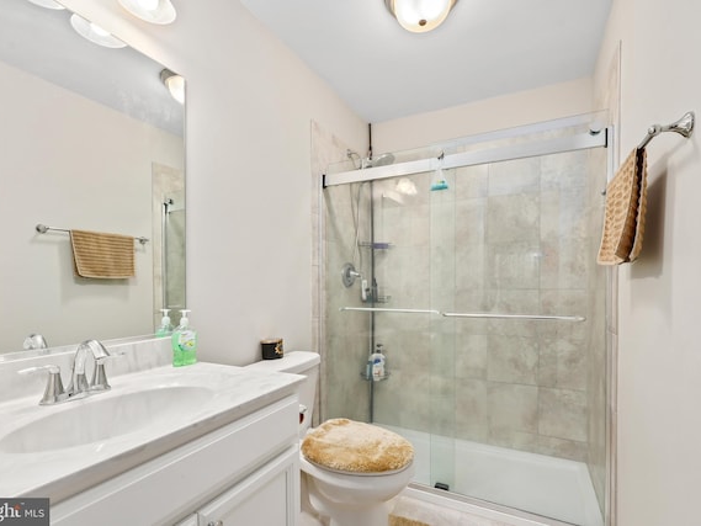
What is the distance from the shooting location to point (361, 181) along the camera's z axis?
2358 mm

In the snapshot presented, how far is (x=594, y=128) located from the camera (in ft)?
5.58

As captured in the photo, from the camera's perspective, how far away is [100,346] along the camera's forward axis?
1.02 m

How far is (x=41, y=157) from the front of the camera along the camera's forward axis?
1023 millimetres

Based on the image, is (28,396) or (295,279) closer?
(28,396)

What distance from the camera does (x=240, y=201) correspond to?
5.54 ft

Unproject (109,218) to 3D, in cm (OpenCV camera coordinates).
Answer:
(-81, -15, 119)

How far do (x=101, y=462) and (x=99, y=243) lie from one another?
805mm

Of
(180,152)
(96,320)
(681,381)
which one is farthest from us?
(180,152)

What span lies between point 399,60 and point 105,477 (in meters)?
2.32

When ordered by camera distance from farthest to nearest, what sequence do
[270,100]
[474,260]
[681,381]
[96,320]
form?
[474,260], [270,100], [96,320], [681,381]

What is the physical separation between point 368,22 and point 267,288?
149 cm

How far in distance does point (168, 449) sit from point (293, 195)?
1563mm

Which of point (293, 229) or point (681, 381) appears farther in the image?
point (293, 229)

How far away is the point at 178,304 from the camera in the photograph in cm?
138

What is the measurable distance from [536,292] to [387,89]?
1.70 meters

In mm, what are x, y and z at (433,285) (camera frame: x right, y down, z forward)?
(532, 142, 2224)

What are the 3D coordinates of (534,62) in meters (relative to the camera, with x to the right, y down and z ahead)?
(1.12, -1.22, 2.09)

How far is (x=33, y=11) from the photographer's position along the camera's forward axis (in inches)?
40.6

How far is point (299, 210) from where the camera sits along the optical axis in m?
2.13

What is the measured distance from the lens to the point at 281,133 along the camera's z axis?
197cm

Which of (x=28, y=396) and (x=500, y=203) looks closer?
(x=28, y=396)

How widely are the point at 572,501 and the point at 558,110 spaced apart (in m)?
2.34
